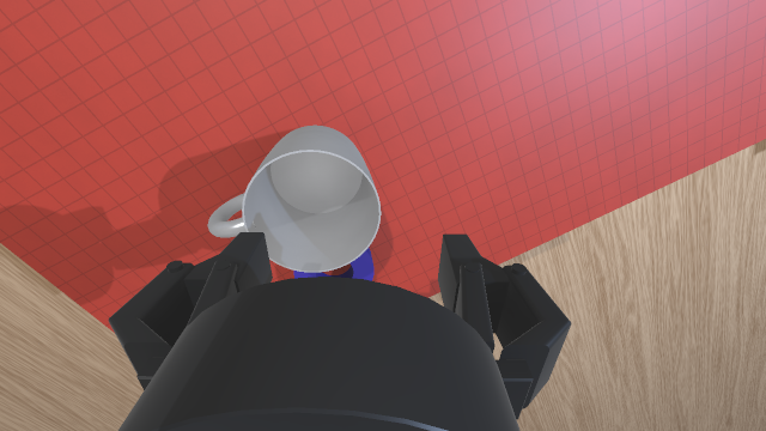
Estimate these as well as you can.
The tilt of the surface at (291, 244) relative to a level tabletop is 89°.
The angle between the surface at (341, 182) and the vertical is 90°.
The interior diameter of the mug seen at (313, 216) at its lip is 7.6 cm.
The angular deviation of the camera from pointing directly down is 27°.
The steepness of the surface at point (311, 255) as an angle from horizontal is 89°.
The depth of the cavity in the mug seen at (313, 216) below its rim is 7.8 cm.
